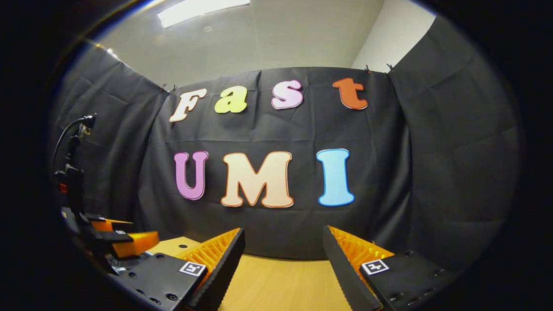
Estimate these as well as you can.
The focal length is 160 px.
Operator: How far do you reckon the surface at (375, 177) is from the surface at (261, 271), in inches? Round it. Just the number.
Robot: 30
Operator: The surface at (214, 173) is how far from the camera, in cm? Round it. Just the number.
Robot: 82
